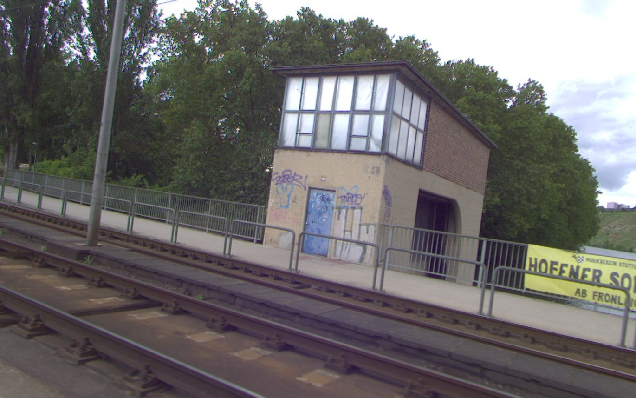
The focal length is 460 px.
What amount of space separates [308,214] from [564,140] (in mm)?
62471

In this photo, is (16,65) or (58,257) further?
(16,65)

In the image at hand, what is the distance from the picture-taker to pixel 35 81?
39542 mm

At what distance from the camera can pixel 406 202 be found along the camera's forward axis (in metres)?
14.3

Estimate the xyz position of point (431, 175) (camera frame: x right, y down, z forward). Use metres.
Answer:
(3.94, -0.77, 15.88)

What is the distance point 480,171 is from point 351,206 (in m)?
10.8

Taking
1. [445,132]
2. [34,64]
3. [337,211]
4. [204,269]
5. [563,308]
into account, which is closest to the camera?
[204,269]

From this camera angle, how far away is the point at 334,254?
1337 cm

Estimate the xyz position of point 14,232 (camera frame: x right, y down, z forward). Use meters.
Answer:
(-5.94, 0.64, 9.11)

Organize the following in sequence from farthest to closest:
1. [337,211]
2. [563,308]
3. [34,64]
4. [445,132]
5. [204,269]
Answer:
[34,64] → [445,132] → [337,211] → [563,308] → [204,269]

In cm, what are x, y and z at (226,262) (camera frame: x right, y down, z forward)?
(-189, 127, 958)

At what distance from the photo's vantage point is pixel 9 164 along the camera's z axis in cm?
3855

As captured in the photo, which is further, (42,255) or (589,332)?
(589,332)

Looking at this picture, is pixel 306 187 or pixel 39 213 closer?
pixel 306 187

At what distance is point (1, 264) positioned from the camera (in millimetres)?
6782

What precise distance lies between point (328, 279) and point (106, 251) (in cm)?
451

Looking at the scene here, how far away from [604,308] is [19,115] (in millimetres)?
42265

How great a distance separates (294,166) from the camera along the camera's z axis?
47.3 feet

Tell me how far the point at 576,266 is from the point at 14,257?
10.7m

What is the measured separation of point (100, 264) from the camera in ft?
24.0

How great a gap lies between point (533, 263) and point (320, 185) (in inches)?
245

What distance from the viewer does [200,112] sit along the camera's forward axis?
3774 centimetres

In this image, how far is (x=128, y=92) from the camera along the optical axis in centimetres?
3781
